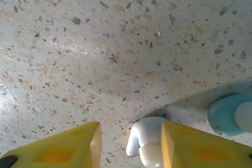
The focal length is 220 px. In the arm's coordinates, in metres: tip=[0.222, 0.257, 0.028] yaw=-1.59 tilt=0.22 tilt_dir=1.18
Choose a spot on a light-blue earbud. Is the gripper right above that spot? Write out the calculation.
Light-blue earbud: at (241, 118)
Spot straight below the gripper: (138, 107)
Error right in the picture ≈ 0.043 m
Error up in the picture ≈ 0.012 m, ignoring height (the point only appears below the landing spot because of the viewpoint)
Picture right, in the arm's axes = (cos(yaw), sin(yaw)) = (cos(-1.59), sin(-1.59)) = (-0.019, -1.000)
Picture up, in the arm's axes = (-sin(yaw), cos(yaw)) = (1.000, -0.019)
Move = error right × picture right + error up × picture up = 0.043 × (-0.019, -1.000) + 0.012 × (1.000, -0.019) = (0.011, -0.043) m
Target = tip + move = (0.222, 0.257) + (0.011, -0.043) = (0.233, 0.214) m
Distance to move = √(0.011² + (-0.043)²) = 0.044 m
Lined up (within 0.02 m)? 0.044 ≥ 0.02, so no
